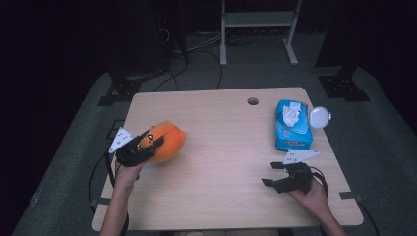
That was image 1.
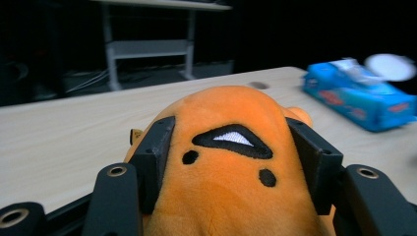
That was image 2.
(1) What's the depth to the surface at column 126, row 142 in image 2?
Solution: 30.9 cm
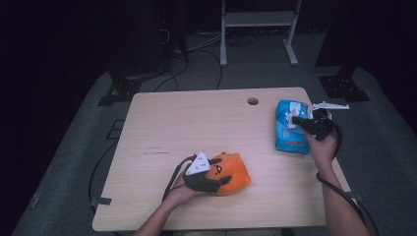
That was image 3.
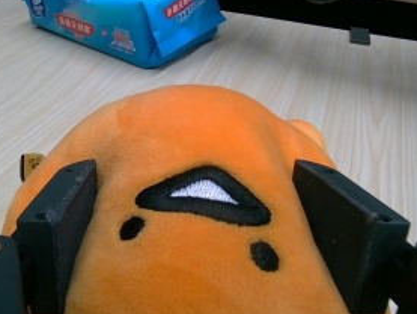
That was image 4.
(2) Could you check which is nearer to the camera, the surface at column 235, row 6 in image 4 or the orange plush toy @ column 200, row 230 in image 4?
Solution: the orange plush toy @ column 200, row 230 in image 4
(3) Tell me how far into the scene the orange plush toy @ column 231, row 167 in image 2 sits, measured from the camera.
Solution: 7.7 cm
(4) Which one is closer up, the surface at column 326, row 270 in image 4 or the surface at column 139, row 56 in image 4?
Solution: the surface at column 326, row 270 in image 4
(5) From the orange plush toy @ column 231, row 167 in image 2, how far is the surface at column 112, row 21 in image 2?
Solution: 210.9 cm
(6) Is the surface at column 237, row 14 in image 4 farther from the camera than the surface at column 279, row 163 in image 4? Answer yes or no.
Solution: yes
